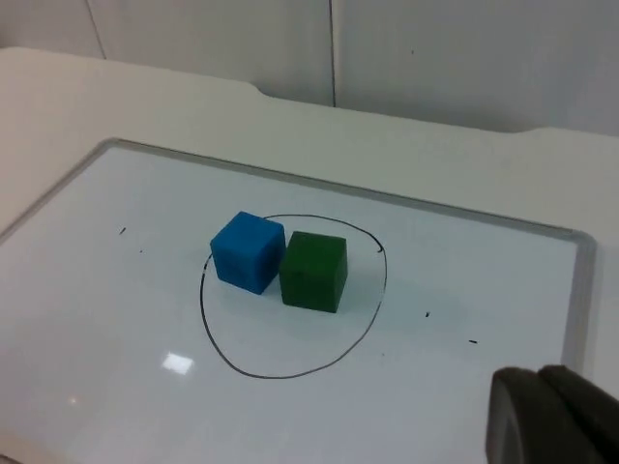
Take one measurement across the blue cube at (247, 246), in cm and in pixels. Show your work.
Physical span ≈ 6.7 cm
Edges: (234, 284), (258, 216)
Apparent span = √((258 - 234)² + (284 - 216)²) = 72 px
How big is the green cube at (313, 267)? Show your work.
Physical span ≈ 6.6 cm
Edges: (307, 307), (319, 235)
Apparent span = √((319 - 307)² + (307 - 235)²) = 73 px
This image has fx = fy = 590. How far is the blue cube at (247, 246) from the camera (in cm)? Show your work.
Distance from the camera = focal length · physical span / apparent span = 590 · 6.7 / 72 = 54.9 cm
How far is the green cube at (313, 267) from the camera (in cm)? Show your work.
Distance from the camera = focal length · physical span / apparent span = 590 · 6.6 / 73 = 53.3 cm
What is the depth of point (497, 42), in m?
0.689
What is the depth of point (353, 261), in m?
0.571
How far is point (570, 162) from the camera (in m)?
0.672
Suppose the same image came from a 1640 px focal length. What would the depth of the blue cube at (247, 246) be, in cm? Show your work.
Distance from the camera = focal length · physical span / apparent span = 1640 · 6.7 / 72 = 152.6 cm
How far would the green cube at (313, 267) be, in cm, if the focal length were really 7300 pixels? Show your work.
Distance from the camera = focal length · physical span / apparent span = 7300 · 6.6 / 73 = 660.0 cm
